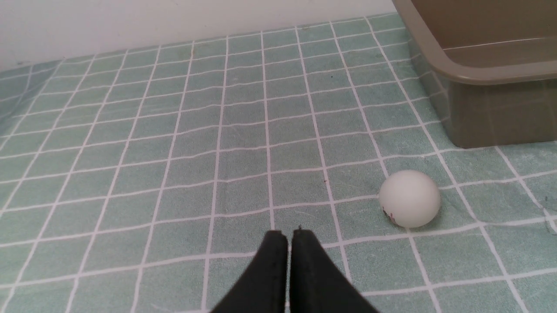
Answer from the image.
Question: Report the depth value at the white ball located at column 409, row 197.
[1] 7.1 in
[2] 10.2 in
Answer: [2] 10.2 in

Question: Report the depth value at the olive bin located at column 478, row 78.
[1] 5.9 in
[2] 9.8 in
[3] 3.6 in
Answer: [2] 9.8 in

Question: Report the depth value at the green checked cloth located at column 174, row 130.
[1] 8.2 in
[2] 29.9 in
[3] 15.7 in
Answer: [3] 15.7 in

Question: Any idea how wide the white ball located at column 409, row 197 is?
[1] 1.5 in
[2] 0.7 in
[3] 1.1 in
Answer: [1] 1.5 in

